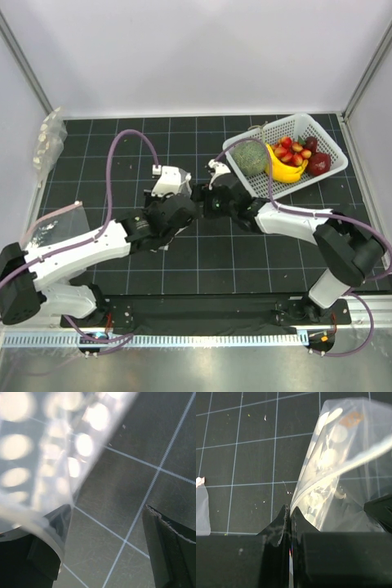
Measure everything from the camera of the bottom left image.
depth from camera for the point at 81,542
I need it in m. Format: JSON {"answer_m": 0.263}
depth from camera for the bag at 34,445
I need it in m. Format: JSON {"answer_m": 0.325}
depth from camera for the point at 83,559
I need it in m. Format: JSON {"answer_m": 0.261}
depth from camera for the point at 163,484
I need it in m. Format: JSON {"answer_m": 0.189}
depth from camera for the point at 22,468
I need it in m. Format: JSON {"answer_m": 0.346}
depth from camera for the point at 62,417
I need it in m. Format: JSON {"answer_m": 0.279}
